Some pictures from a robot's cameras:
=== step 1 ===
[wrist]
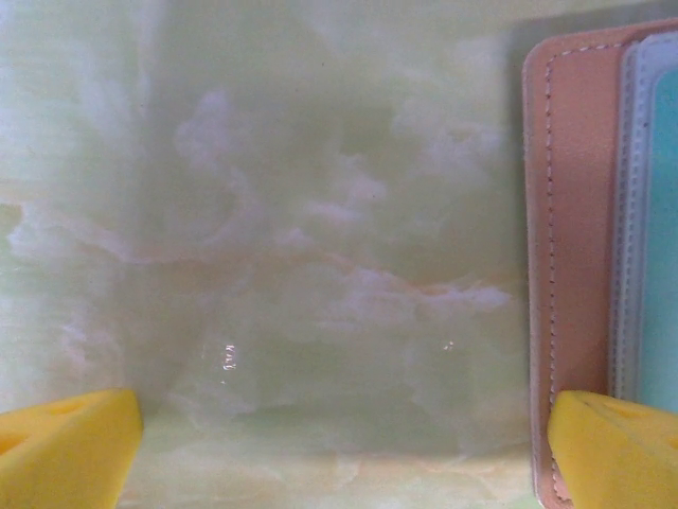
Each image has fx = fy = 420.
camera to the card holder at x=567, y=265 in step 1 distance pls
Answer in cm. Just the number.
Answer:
8.4
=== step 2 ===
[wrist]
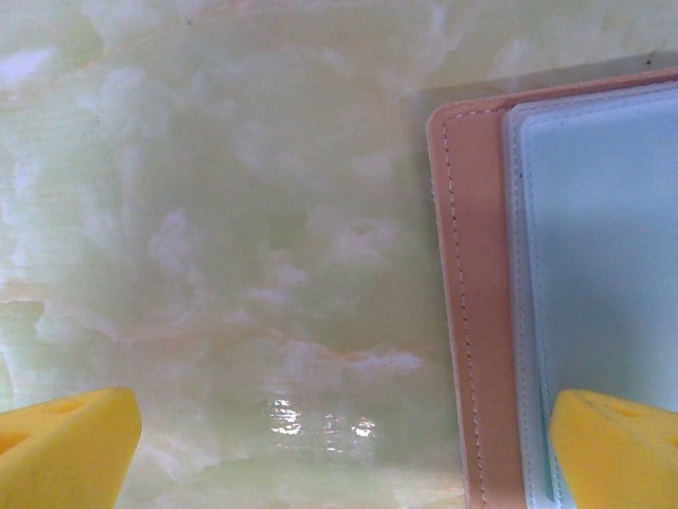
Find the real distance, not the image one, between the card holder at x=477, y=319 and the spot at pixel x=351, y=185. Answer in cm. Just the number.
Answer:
4.4
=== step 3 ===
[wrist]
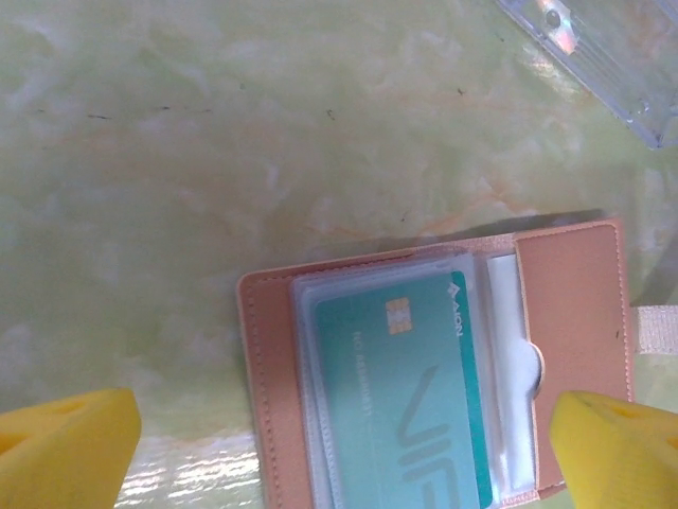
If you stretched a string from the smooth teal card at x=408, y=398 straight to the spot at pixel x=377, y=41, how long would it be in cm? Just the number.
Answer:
12.1
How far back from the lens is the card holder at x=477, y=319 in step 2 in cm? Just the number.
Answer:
9.7
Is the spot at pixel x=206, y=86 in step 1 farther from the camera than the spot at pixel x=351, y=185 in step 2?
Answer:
no
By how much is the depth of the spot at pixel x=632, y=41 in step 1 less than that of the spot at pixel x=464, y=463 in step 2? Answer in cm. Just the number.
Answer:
3.1
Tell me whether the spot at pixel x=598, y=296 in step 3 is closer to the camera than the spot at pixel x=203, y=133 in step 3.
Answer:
no
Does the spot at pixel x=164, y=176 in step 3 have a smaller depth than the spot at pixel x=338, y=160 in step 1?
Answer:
no
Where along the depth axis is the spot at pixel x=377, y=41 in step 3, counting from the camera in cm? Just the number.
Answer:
14.3
